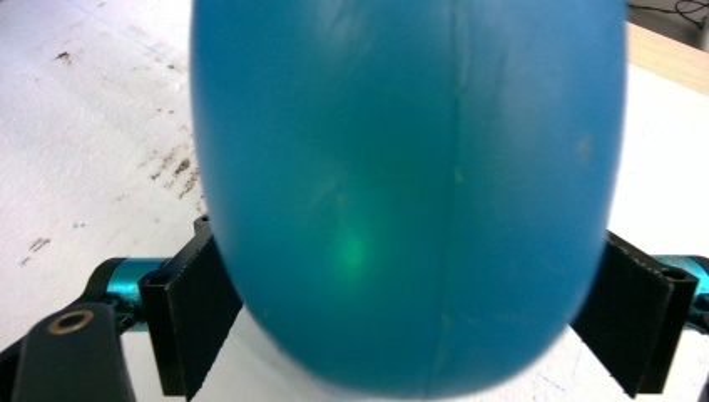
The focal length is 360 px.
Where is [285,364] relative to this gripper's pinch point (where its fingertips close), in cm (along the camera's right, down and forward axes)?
(-4.1, 6.9, 5.5)

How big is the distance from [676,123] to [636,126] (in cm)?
3.2

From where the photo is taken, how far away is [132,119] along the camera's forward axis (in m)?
0.23

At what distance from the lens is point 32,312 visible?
0.17 metres

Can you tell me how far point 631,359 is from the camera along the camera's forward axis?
0.236 feet

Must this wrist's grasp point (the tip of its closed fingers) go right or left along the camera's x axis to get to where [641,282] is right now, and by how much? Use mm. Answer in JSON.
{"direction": "right", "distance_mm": 46}

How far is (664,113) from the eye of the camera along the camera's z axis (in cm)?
26.1

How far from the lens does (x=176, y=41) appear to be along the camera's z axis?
26.4 centimetres

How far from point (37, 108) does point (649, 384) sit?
31.7 centimetres

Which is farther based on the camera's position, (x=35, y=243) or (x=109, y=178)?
(x=109, y=178)

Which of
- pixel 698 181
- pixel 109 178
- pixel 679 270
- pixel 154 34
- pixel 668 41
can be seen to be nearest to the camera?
pixel 679 270

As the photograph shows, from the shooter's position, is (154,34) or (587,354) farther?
(154,34)

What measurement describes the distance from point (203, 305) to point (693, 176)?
0.30m

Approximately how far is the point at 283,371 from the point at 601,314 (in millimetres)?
134

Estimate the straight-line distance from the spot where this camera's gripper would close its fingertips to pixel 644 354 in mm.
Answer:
68

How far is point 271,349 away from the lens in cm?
17.0

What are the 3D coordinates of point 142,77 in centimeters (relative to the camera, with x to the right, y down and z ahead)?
(-14.3, -8.3, 24.5)

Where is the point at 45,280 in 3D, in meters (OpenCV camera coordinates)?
(-0.152, 0.040, 0.179)

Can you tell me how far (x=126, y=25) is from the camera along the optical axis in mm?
269

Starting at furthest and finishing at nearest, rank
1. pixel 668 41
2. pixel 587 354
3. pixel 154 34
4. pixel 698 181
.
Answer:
pixel 668 41, pixel 154 34, pixel 698 181, pixel 587 354

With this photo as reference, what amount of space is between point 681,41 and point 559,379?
0.34 m

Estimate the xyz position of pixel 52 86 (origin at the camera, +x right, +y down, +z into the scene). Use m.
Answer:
(-0.198, -0.075, 0.237)

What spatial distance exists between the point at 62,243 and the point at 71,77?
124 mm

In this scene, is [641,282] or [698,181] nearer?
[641,282]

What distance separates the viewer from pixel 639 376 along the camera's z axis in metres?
0.07

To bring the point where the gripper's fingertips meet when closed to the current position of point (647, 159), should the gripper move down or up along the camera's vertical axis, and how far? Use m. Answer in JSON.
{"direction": "up", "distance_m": 0.033}

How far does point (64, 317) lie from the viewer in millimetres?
59
